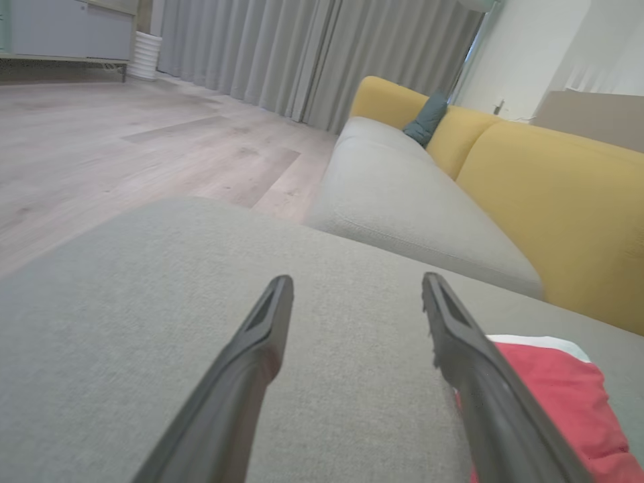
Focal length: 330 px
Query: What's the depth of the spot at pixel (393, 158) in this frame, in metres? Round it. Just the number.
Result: 1.32
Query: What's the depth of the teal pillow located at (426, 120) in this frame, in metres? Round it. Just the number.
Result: 2.37
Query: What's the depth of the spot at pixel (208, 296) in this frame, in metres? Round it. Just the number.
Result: 0.30
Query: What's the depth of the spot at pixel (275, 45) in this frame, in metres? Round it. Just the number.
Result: 3.50
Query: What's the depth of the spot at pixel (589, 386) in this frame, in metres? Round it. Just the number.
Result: 0.25
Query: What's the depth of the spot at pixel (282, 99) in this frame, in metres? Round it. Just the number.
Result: 3.71
